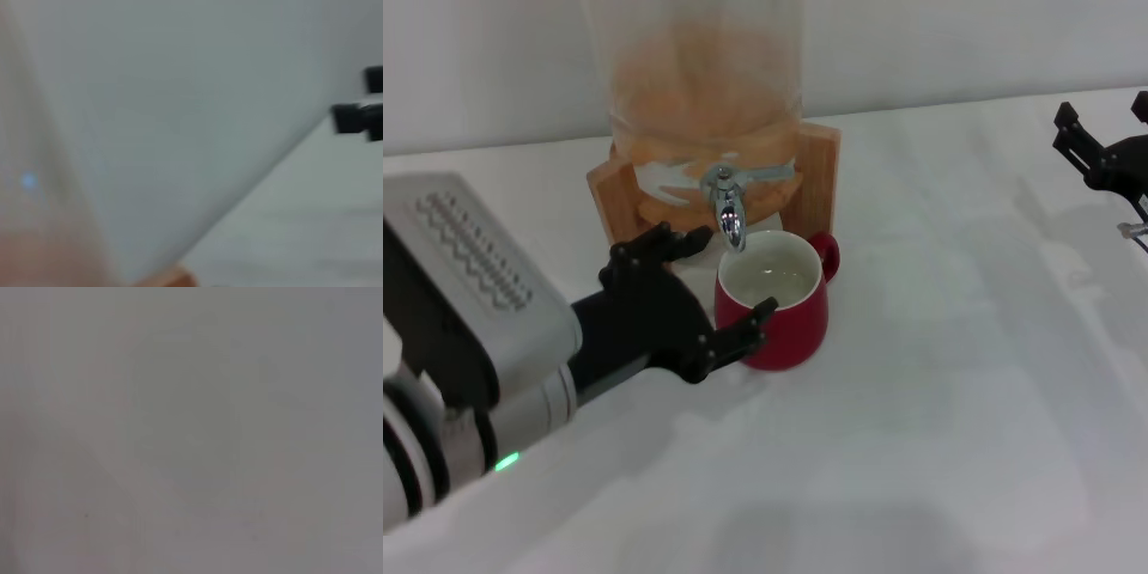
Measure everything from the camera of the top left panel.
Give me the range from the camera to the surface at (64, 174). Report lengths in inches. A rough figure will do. Approximately 19 in.
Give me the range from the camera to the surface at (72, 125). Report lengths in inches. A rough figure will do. Approximately 20 in.
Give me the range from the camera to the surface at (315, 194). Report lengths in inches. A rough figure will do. Approximately 26 in.
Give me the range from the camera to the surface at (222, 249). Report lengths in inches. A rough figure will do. Approximately 24 in.
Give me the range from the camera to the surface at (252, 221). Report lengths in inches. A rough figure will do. Approximately 25 in.
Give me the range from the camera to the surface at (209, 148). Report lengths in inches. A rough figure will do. Approximately 25 in.
